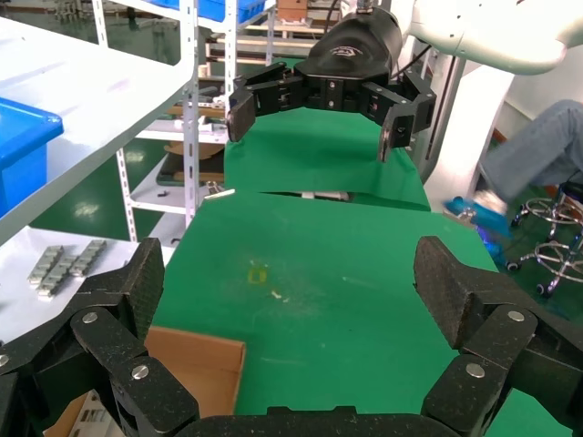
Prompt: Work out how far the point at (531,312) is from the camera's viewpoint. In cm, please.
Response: 11.3 cm

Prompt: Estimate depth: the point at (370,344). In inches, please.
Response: 23.2 in

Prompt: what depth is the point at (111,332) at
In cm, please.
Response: 9.7 cm

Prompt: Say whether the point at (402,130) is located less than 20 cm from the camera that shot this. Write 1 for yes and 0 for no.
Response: 0

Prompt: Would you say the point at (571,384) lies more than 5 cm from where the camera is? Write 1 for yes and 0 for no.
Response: 1

